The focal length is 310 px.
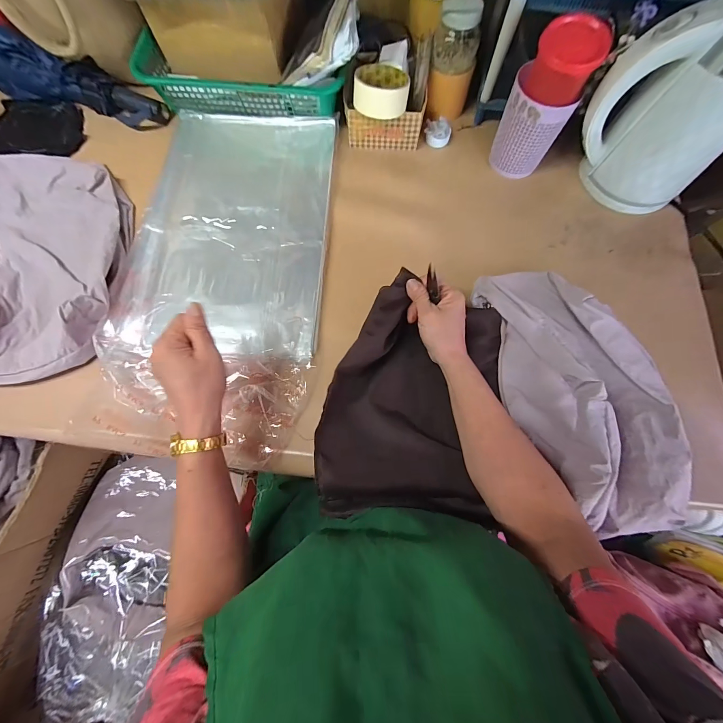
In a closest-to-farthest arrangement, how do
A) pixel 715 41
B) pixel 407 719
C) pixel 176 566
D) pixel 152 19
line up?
pixel 407 719
pixel 176 566
pixel 715 41
pixel 152 19

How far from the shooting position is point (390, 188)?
0.55 metres

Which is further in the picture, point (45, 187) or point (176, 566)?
point (45, 187)

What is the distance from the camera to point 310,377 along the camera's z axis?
431 millimetres

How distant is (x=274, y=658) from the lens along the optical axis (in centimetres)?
18.7

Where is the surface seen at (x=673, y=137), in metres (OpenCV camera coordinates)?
(0.406, -0.292, 0.408)

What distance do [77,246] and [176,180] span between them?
18.0 centimetres

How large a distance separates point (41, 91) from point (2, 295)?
1.353 ft

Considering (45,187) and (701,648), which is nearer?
(701,648)

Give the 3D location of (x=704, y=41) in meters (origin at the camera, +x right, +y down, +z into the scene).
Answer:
(0.375, -0.350, 0.343)

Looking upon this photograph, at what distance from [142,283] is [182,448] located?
28.4 cm

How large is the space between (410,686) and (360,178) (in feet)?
2.01

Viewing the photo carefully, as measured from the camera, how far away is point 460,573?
23.7cm

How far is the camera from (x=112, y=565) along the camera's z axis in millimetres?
632

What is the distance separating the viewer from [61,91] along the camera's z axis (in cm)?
56.5

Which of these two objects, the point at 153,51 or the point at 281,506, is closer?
the point at 281,506

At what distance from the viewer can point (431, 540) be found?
0.924 feet

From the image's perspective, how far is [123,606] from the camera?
0.61m

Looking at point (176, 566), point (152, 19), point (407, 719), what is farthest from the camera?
point (152, 19)

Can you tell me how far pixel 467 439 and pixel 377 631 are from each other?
227 mm

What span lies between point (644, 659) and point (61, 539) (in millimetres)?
952

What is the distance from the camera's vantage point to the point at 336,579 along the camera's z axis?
239 mm

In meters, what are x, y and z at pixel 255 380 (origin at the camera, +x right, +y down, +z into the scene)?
(-0.144, 0.026, 0.426)
